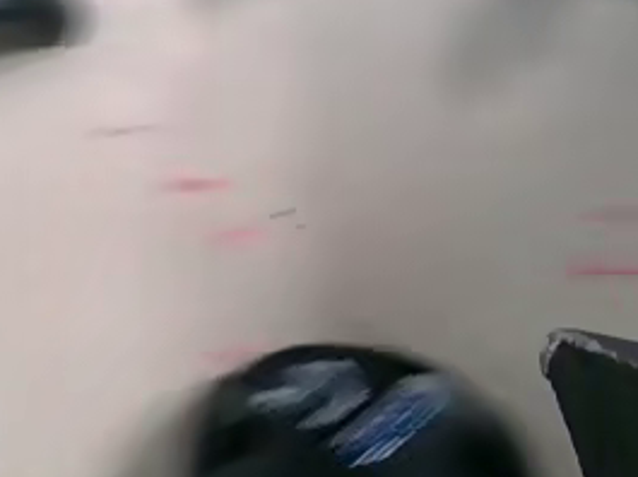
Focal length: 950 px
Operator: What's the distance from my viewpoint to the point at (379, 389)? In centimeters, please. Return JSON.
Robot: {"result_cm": 17.5}
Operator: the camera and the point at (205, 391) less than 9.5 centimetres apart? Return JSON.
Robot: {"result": false}
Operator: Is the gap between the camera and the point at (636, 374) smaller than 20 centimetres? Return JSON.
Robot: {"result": true}
